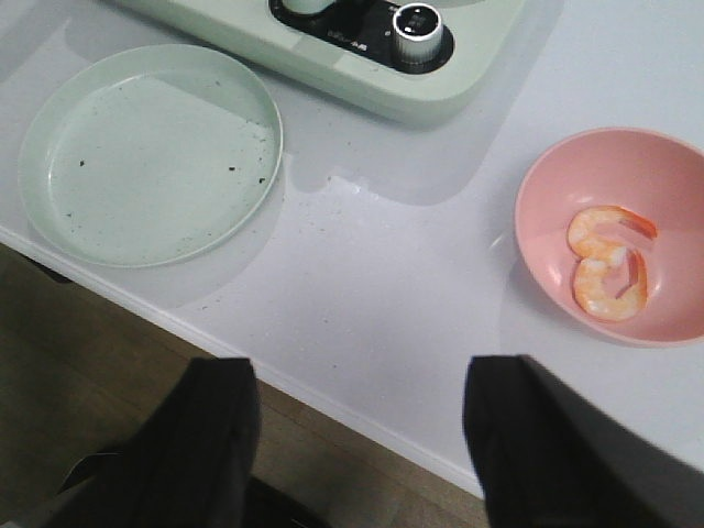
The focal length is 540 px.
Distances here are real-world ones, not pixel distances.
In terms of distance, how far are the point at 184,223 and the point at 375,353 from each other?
15.9cm

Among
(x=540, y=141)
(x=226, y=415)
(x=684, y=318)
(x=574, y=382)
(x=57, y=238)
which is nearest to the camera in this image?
(x=226, y=415)

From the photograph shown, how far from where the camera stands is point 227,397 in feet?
0.309

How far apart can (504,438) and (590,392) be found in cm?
27.6

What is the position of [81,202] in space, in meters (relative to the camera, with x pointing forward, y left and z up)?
(0.384, 0.188, 0.034)

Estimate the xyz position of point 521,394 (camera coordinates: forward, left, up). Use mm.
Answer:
(95, -30, -25)

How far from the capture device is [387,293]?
356 mm

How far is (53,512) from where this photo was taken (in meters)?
0.071

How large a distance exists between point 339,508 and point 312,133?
2.877 ft

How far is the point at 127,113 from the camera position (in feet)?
1.355

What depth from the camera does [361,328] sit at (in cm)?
34.7

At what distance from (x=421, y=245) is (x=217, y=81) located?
0.204m

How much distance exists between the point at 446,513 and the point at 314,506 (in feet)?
0.832

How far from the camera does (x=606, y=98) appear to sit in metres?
0.414

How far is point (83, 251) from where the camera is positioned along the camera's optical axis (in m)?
0.368

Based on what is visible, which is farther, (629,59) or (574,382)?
(629,59)

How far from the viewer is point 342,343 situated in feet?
1.127

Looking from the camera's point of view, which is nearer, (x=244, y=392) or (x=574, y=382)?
(x=244, y=392)

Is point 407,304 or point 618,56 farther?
point 618,56

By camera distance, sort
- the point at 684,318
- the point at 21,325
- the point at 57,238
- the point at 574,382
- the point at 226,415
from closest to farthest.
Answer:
the point at 226,415 < the point at 684,318 < the point at 574,382 < the point at 57,238 < the point at 21,325

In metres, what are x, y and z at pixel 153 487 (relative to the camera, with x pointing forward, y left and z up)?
(0.075, 0.027, -0.032)

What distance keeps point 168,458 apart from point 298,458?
1.098 meters

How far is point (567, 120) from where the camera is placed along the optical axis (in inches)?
16.03
